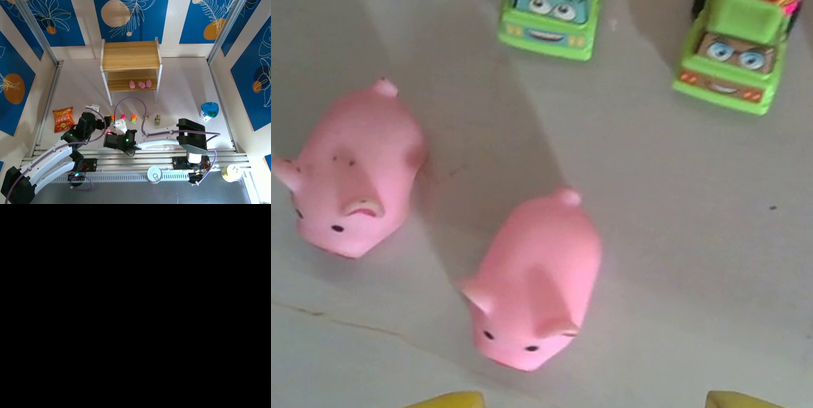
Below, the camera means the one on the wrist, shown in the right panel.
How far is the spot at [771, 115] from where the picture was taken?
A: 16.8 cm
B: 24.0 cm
A
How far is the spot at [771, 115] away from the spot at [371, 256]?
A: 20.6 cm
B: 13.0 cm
B
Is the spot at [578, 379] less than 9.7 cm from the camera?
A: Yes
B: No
B
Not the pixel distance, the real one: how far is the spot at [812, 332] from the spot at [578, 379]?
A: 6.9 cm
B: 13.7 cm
A
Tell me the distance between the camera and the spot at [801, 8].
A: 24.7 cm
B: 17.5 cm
B
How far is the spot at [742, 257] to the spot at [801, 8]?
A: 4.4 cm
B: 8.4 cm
B
